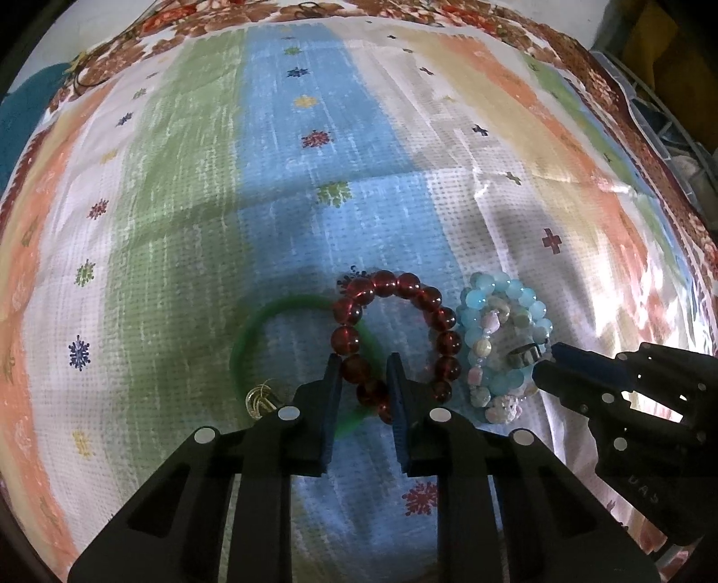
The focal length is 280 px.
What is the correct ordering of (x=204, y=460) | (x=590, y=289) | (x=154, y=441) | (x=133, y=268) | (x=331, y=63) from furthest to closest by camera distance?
(x=331, y=63), (x=590, y=289), (x=133, y=268), (x=154, y=441), (x=204, y=460)

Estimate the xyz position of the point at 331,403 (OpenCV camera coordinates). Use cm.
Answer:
(-1.1, 3.6, 8.6)

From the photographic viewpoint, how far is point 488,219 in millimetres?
160

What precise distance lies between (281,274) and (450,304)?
8.9 centimetres

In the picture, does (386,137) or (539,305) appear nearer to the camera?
(539,305)

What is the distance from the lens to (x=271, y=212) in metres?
0.145

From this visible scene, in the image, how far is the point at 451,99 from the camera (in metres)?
0.208

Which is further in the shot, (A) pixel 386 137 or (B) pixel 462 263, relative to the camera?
(A) pixel 386 137

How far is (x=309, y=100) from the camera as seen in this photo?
0.599 feet

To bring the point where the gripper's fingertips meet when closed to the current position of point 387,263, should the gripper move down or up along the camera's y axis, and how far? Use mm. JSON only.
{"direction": "up", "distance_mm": 52}

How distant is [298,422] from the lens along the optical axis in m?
0.074

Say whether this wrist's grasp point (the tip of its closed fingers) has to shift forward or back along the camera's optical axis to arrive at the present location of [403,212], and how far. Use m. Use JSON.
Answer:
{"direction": "forward", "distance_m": 0.024}

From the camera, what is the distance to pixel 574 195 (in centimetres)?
19.2

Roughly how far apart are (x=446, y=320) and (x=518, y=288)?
5.6 centimetres

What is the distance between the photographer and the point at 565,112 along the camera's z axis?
0.944 feet

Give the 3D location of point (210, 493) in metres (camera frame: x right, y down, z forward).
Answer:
(-0.037, 0.047, 0.046)

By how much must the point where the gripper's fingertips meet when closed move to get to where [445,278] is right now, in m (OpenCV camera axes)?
(0.045, -0.044, 0.014)

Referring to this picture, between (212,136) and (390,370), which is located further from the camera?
(212,136)

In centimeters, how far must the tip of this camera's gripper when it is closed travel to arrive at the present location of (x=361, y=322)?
2.3

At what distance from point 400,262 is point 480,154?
0.122 meters

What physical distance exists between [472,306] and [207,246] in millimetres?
150

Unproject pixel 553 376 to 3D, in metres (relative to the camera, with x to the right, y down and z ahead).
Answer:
(0.097, 0.041, 0.112)

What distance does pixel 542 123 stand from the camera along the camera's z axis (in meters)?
0.232

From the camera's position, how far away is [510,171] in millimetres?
181

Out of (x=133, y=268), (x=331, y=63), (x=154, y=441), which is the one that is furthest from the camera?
(x=331, y=63)

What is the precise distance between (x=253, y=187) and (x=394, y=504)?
192mm

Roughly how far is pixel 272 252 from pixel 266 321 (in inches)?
1.45
